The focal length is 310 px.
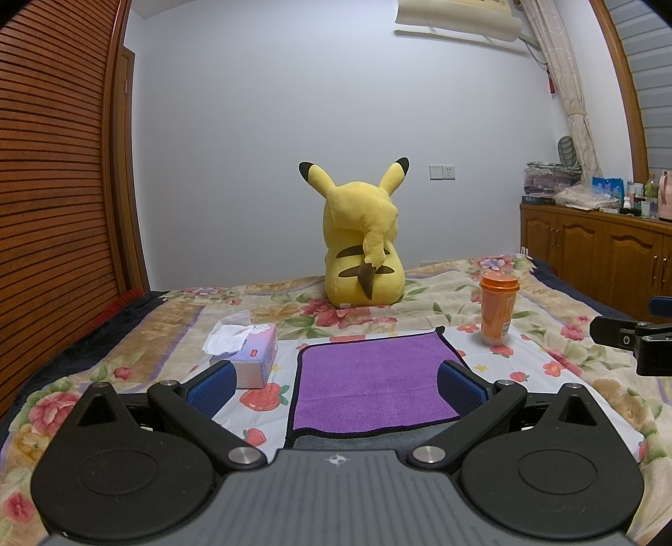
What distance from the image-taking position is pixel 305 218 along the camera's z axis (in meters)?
1.823

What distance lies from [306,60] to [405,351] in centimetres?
183.1

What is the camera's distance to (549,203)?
156.0 centimetres

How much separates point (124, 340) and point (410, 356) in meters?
0.670

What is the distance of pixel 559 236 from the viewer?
4.851ft

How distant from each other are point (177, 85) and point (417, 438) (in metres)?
2.215

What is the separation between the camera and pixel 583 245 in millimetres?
1278

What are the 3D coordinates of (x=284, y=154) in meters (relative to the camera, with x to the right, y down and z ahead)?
(-0.325, -0.807, 1.704)

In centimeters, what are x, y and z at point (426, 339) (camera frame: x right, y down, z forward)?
(17.8, 9.9, 62.2)

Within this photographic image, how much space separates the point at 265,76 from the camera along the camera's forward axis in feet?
5.061

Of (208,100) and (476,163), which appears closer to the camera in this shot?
(208,100)

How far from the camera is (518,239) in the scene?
1927 millimetres

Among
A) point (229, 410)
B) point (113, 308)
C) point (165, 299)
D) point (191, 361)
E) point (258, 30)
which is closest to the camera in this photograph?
point (229, 410)

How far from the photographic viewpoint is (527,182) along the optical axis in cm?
175.1

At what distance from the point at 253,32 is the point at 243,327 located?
196.2 cm

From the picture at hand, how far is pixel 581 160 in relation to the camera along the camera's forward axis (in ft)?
4.550

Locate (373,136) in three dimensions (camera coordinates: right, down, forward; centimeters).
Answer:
(20.1, -92.7, 170.6)

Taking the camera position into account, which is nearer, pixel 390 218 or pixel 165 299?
pixel 390 218

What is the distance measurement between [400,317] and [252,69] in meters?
1.752

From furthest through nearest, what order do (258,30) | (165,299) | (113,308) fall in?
(258,30), (165,299), (113,308)

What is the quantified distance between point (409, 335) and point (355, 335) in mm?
115

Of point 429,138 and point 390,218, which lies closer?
point 390,218

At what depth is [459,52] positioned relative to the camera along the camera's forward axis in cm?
153.9
